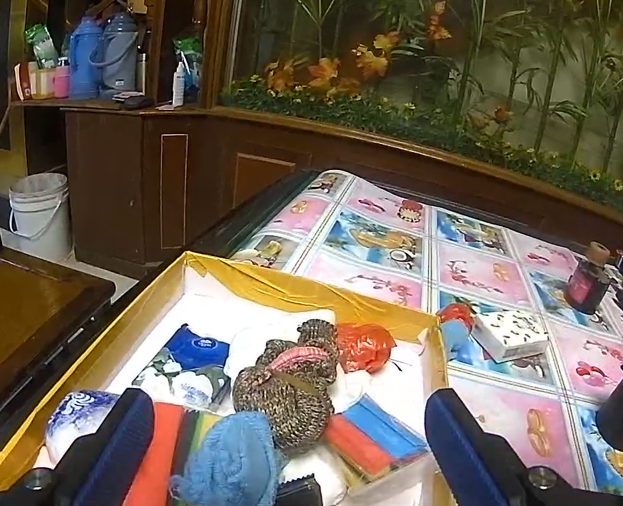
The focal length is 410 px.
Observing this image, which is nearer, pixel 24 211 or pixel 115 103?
pixel 115 103

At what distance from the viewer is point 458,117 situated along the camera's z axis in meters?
1.34

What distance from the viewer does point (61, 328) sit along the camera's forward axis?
65.3 centimetres

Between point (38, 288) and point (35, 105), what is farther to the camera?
point (35, 105)

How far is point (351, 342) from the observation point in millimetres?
297

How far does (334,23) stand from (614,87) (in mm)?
1071

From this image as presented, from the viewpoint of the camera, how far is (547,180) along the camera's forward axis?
1.29m

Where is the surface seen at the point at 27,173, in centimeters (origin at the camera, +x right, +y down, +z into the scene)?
(-140.8, -42.8, 166.4)

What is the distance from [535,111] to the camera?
126.0cm

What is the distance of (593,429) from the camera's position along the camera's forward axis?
286 millimetres

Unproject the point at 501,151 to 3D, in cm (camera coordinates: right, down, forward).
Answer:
(67.8, -36.8, 132.0)

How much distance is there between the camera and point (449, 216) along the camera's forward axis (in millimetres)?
706

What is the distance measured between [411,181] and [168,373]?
1257mm

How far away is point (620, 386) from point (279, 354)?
0.31m

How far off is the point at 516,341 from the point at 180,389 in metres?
0.30

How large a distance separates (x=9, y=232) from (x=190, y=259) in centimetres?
189.3

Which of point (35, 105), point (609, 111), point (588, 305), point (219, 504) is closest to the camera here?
point (219, 504)

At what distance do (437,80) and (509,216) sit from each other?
1.758 feet

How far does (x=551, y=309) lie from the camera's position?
0.47 m

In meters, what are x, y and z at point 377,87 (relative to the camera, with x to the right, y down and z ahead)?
(0.238, -0.585, 1.356)

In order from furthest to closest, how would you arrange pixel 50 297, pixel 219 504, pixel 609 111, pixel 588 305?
pixel 609 111 → pixel 50 297 → pixel 588 305 → pixel 219 504

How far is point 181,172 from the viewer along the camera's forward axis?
59.53 inches

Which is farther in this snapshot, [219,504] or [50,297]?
[50,297]
